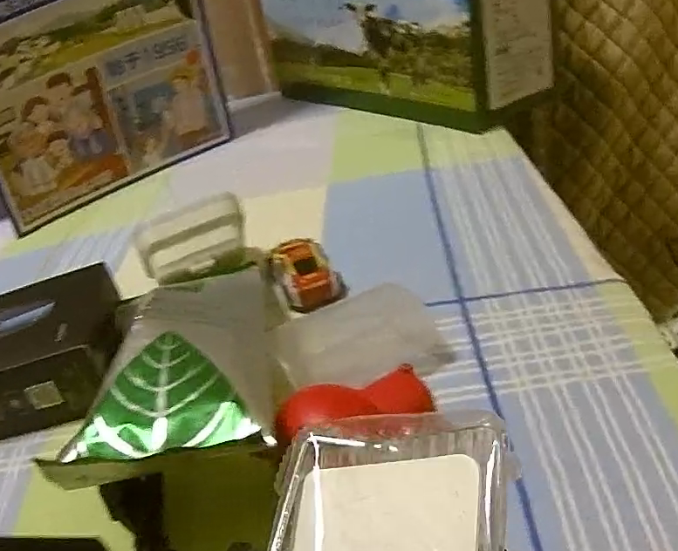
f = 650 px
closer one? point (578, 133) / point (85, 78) point (85, 78)
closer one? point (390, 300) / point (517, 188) point (390, 300)
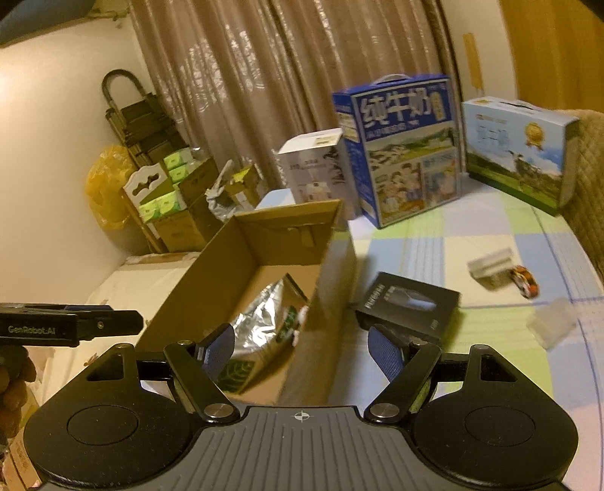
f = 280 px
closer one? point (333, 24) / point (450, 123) point (450, 123)
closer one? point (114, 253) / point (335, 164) point (335, 164)
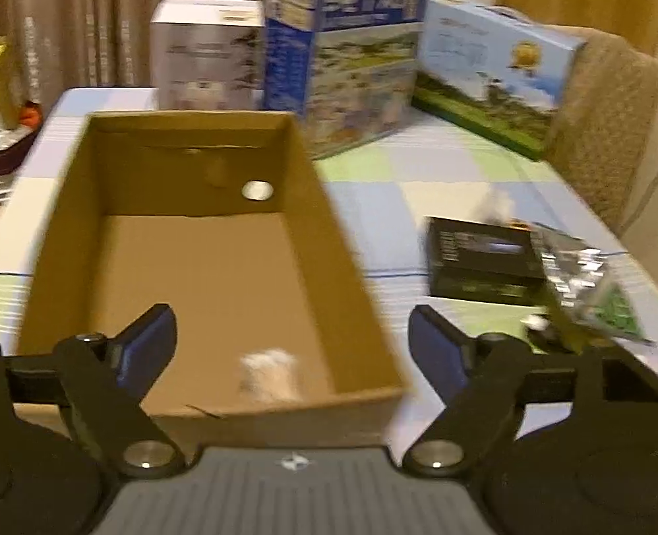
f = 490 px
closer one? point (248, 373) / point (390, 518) point (390, 518)
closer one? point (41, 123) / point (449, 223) point (449, 223)
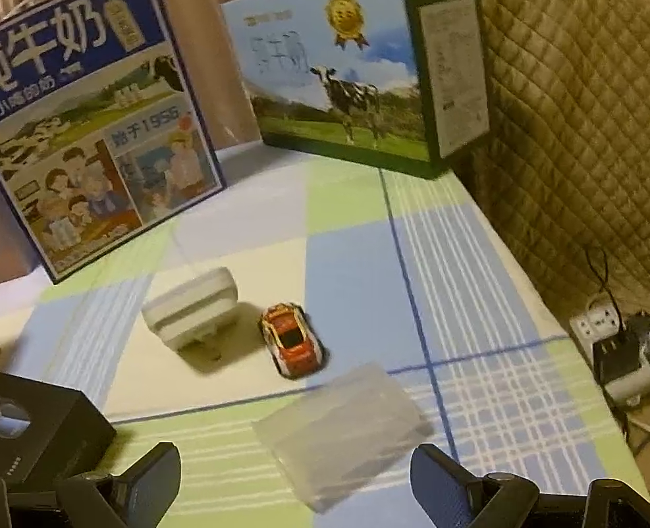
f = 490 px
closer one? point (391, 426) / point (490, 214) point (391, 426)
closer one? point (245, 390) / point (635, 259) point (245, 390)
